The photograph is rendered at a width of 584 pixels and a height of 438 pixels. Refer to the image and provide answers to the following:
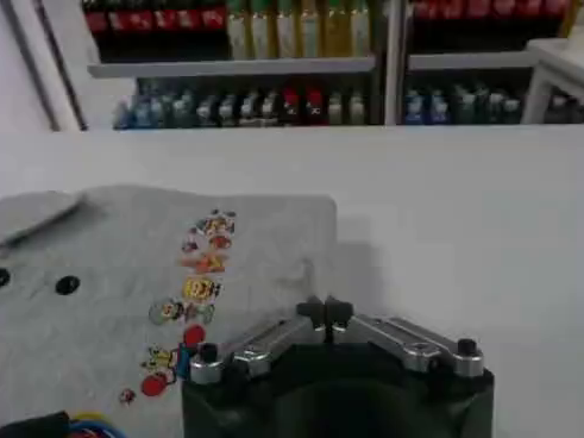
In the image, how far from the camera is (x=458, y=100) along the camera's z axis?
1214mm

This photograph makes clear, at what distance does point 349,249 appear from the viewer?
304 millimetres

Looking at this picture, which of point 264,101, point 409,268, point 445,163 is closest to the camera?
point 409,268

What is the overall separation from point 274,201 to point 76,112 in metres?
1.201

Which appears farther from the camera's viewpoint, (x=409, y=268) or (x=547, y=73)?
(x=547, y=73)

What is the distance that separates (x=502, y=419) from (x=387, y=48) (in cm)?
103.2

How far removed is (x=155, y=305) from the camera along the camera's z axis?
0.821 feet

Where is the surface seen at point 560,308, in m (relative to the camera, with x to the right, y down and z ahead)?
(0.172, 0.057, 0.239)

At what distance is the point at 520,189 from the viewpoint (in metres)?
0.362

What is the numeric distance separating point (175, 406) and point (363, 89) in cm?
133.3

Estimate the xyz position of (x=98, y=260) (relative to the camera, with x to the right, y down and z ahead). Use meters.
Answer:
(-0.138, 0.029, 0.289)

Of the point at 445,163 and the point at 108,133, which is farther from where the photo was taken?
the point at 108,133

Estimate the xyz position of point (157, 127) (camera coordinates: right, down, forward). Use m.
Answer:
(-0.445, -0.302, 1.341)

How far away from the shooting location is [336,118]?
126.3 cm

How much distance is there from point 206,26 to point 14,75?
135.8cm

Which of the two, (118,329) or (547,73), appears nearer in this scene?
(118,329)

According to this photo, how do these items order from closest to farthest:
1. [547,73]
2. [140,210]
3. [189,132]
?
[140,210] → [189,132] → [547,73]

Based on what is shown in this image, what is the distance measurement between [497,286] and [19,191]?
0.463m

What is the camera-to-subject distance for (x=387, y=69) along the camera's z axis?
1066mm

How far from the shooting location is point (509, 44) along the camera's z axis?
43.80 inches

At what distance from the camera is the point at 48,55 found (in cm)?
191.4

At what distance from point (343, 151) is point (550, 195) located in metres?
0.215

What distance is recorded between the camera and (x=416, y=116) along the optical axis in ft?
4.021
